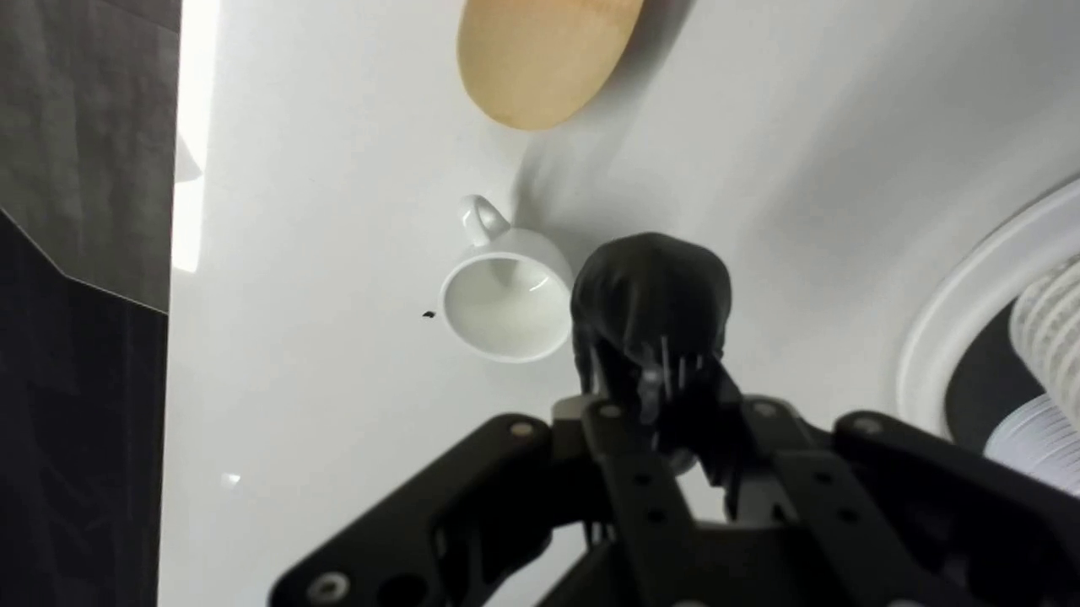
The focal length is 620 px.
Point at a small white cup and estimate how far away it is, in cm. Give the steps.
Location: (504, 298)
Edges: (494, 359), (523, 229)
Span in pixels = sqrt((523 - 494)**2 + (359 - 229)**2) = 133 px
True span ~ 6.4 cm
Depth = focal length * true span / span in pixels = 620 * 6.4 / 133 = 29.8 cm
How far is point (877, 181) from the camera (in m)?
0.27
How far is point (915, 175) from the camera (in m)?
0.27
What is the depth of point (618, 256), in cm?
15.9
